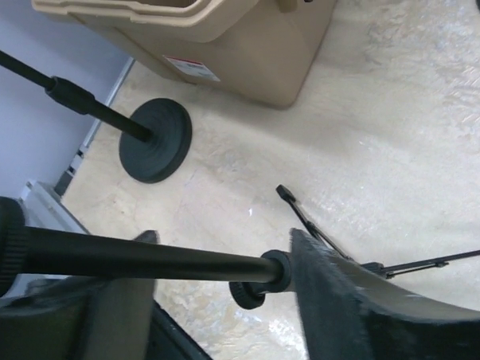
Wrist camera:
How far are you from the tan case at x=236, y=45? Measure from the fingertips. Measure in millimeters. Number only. 167
